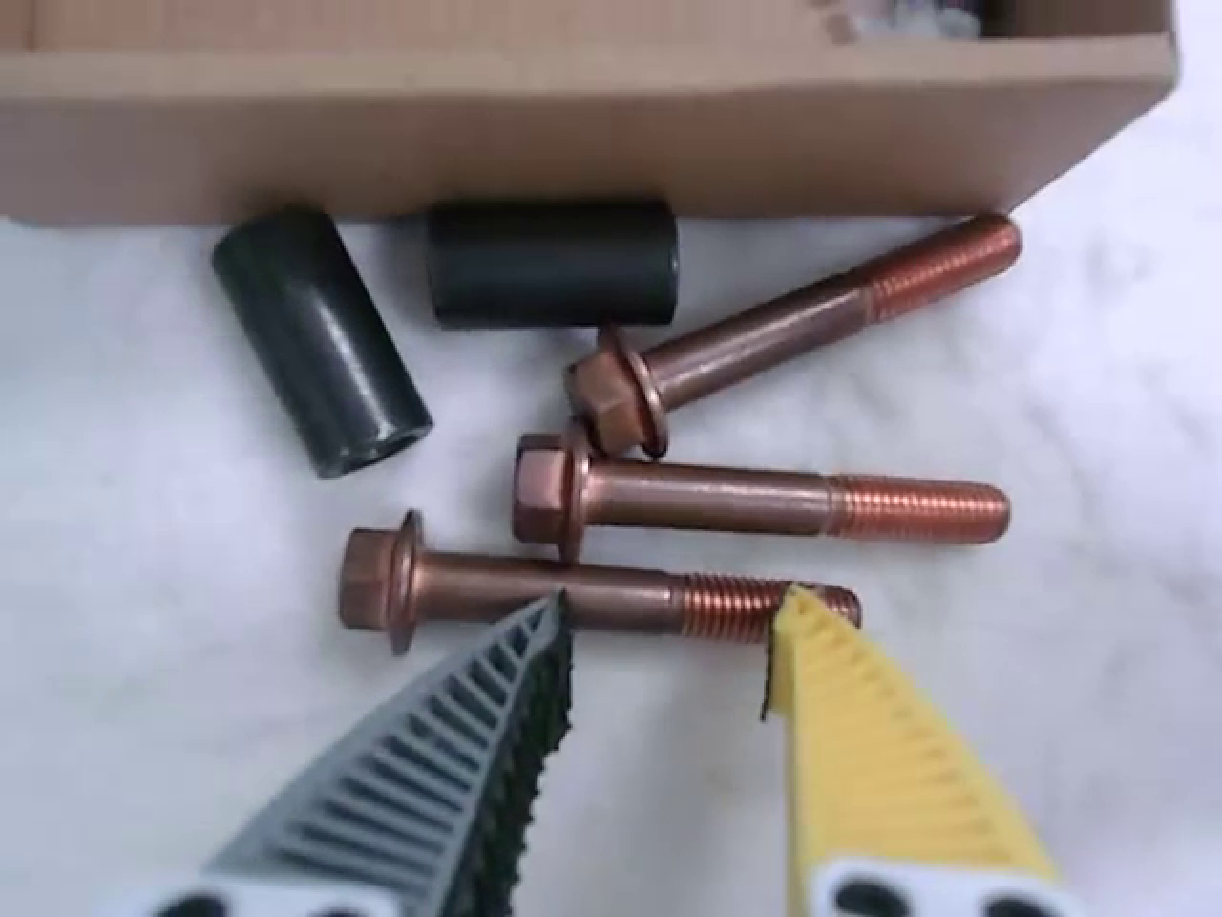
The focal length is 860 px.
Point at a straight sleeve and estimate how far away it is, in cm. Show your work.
Position in the image: (556, 260)
Edge pixels: (427, 266), (679, 262)
Apparent size = sqrt((679 - 427)^2 + (266 - 262)^2) = 252 px
True size ≈ 4.7 cm
Depth = focal length * true size / apparent size = 860 * 4.7 / 252 = 16.0 cm
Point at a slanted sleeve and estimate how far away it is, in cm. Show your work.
Position in the image: (319, 344)
Edge pixels: (262, 367), (376, 310)
Apparent size = sqrt((376 - 262)^2 + (367 - 310)^2) = 127 px
True size ≈ 2.3 cm
Depth = focal length * true size / apparent size = 860 * 2.3 / 127 = 15.6 cm
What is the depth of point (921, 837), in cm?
8.6
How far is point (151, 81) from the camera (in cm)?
12.0
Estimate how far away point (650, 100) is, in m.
0.131
